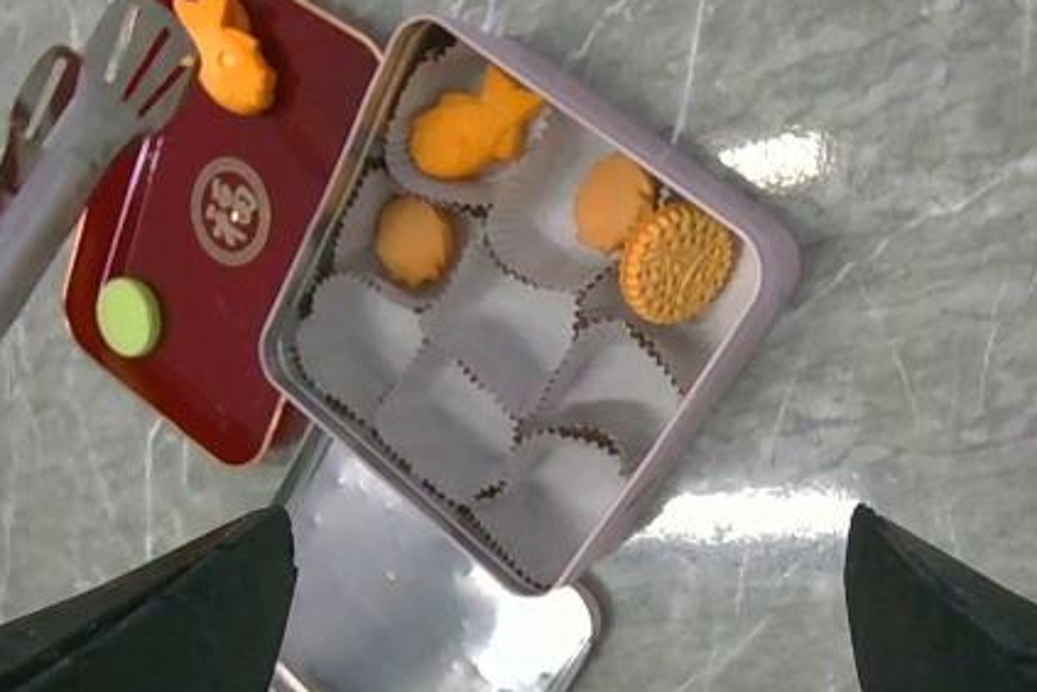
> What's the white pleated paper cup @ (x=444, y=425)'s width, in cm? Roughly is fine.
6 cm
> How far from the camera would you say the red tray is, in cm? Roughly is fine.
53 cm
